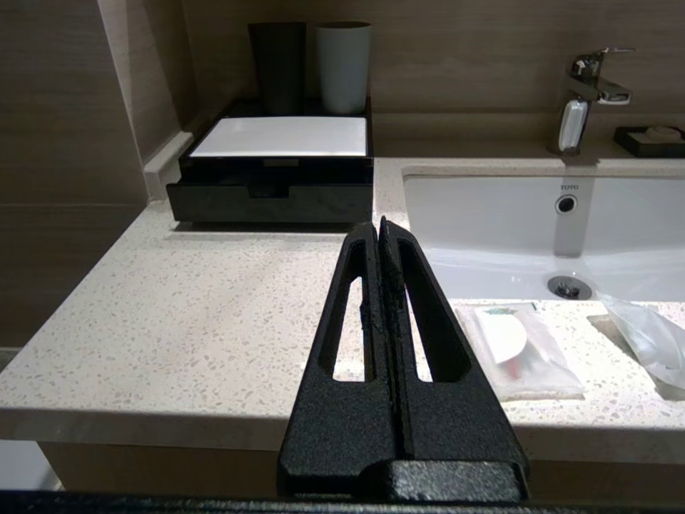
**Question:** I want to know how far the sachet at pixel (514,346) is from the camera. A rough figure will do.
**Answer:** 34 cm.

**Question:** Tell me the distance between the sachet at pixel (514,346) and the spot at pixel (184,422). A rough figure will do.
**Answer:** 24 cm.

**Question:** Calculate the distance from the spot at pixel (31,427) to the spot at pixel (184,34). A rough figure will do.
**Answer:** 56 cm.

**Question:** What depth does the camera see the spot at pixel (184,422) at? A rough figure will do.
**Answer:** 31 cm.

